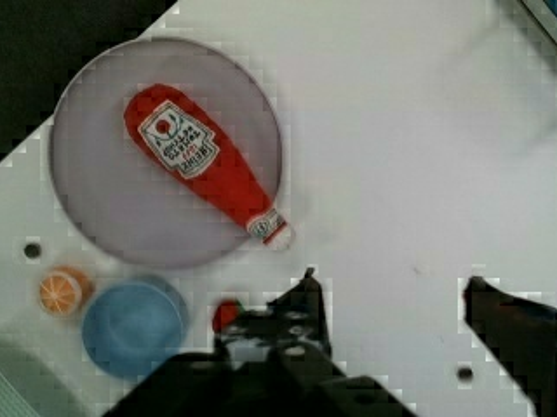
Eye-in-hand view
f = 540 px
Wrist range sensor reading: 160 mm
**What's the distance from my viewpoint to the ketchup @ (202, 160)? No need to be exact. Say it as you would aloud.**
fifty-four centimetres

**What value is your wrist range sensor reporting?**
My wrist range sensor is reporting 160 mm.

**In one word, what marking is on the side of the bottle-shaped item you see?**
Label

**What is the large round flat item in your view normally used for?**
Serving food

**What's the range from the camera to the surface at (265, 259)? No need to be exact. Say it as you would aloud.**
fifty-eight centimetres

**How far into the scene is the plate @ (105, 190), counting from the camera? No need to be exact. Say it as you would aloud.**
fifty-seven centimetres

**Let me know the depth of the surface at (265, 277). No need to be exact. Say it as you would aloud.**
fifty-eight centimetres

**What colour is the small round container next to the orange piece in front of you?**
The small round container is blue.

